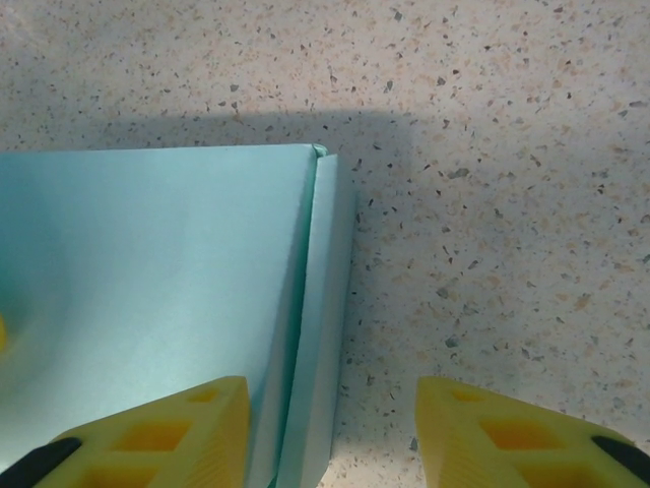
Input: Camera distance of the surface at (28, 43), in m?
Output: 0.232 metres.
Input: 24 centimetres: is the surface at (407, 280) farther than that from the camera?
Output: No.
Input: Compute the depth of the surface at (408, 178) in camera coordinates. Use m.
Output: 0.152 metres.
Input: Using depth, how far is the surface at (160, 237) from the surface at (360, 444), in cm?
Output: 9.8 centimetres.
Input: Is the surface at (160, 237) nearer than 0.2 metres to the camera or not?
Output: Yes.
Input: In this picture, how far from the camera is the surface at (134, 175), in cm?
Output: 13.2 centimetres.
